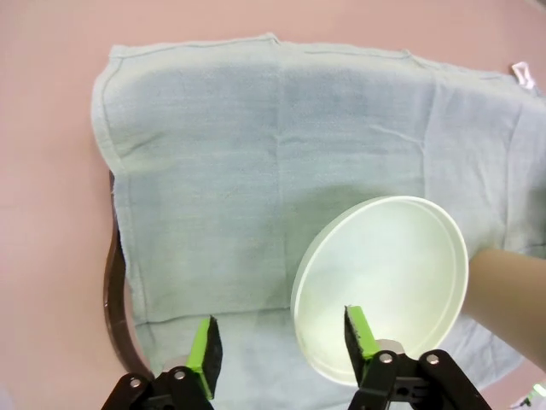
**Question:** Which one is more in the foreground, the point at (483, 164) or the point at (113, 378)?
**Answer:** the point at (113, 378)

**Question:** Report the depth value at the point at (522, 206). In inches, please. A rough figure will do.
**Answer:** 10 inches

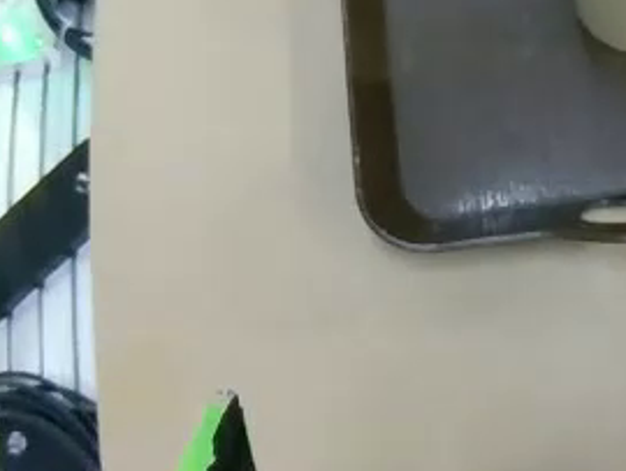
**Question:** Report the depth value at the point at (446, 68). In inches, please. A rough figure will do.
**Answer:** 16 inches

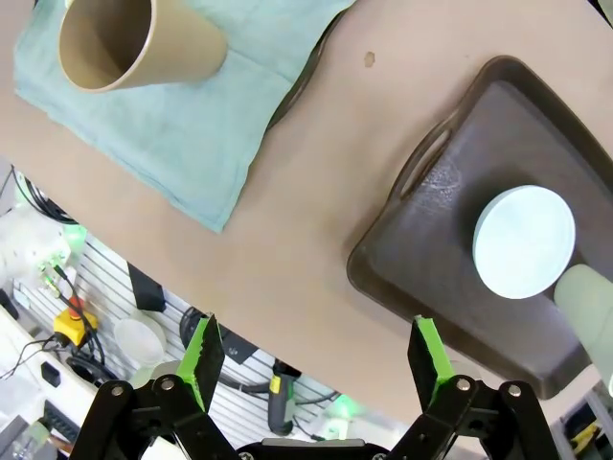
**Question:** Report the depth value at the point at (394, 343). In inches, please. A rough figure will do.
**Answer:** 16 inches

